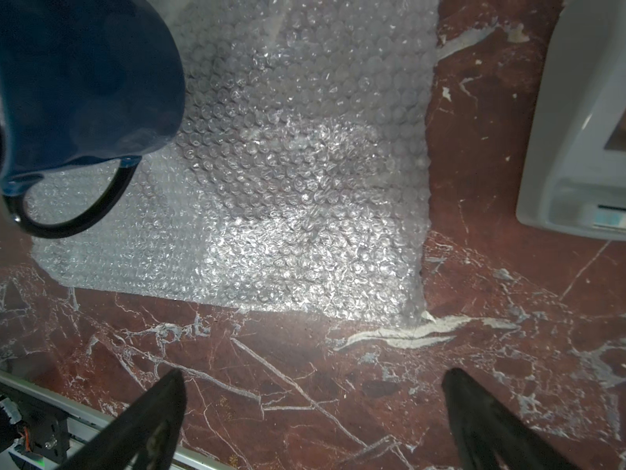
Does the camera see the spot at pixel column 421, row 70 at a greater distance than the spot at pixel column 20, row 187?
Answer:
yes
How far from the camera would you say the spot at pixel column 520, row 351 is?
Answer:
About 17.8 cm from the camera.
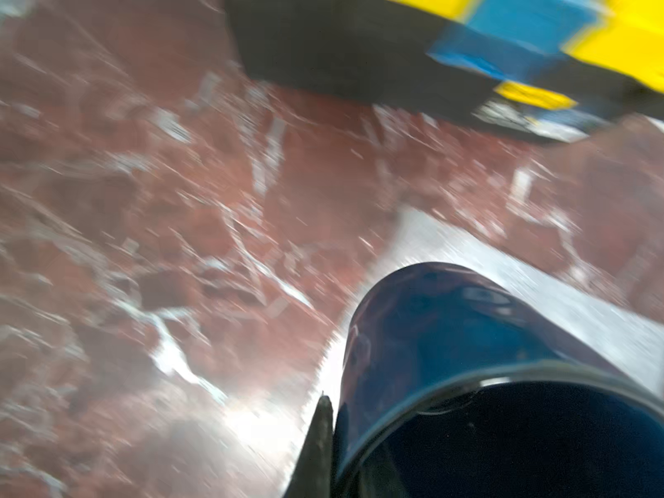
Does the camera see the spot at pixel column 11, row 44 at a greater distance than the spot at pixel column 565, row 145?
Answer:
no
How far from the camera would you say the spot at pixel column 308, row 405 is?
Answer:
About 25.7 cm from the camera.
